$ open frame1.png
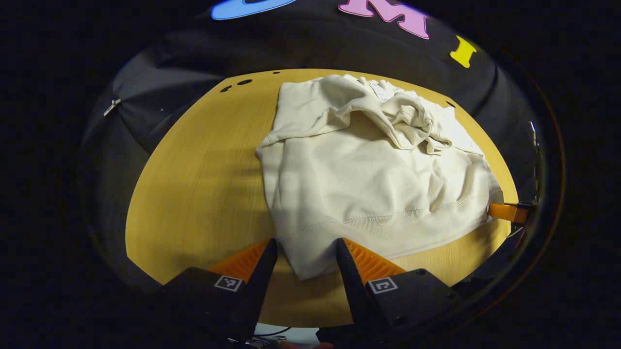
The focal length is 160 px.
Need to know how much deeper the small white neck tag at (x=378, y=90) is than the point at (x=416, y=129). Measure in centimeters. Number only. 15.2
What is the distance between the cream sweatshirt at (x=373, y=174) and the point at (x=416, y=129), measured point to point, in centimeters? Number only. 11.3
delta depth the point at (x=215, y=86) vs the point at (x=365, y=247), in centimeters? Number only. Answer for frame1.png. 28.3
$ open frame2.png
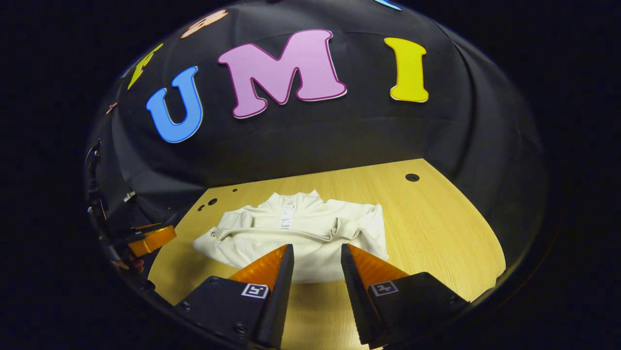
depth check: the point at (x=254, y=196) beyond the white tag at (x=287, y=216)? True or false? True
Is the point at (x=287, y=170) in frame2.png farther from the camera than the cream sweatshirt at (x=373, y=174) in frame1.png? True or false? True
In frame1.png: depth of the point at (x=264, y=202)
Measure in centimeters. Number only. 15.8
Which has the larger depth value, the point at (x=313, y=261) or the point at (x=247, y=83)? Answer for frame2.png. point at (x=247, y=83)
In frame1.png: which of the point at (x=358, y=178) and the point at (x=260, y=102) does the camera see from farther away point at (x=260, y=102)
